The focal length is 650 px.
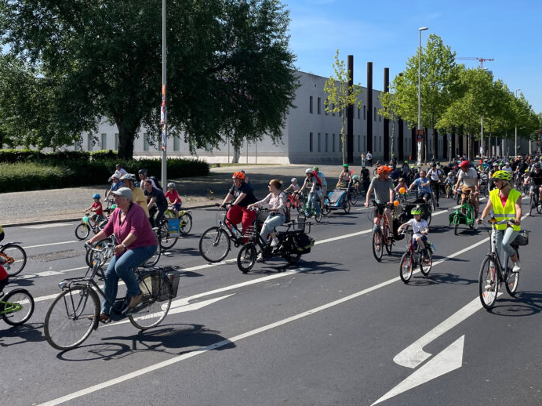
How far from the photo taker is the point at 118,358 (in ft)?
22.1

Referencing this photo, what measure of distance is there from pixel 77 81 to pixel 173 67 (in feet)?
16.7

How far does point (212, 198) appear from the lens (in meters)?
28.3

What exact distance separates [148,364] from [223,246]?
6.42 metres

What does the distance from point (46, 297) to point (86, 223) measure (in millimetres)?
6240

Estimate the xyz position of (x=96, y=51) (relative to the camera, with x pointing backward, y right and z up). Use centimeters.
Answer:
(-3048, -826, 716)

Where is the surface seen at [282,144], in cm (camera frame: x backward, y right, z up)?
(-6439, 116, 581)

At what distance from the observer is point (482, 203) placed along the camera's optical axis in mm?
27635

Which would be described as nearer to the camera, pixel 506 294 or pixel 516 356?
pixel 516 356

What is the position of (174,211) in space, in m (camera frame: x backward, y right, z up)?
(-15.63, -2.33, -0.20)

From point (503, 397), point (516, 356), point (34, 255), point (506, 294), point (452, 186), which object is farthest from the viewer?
point (452, 186)

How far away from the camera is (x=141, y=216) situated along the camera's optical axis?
730 centimetres

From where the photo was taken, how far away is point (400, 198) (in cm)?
1581

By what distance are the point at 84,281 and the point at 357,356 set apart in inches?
120

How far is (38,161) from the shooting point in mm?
33779

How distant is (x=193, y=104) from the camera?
32.6 meters

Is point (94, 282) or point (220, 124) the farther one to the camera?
point (220, 124)

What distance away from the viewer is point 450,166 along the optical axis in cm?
3442

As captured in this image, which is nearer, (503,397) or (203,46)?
(503,397)

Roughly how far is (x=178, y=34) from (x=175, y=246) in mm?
19216

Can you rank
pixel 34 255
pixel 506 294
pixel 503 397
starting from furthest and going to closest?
pixel 34 255, pixel 506 294, pixel 503 397

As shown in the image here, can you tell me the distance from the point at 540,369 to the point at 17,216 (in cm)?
1876

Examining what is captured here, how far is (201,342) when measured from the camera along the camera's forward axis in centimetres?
728
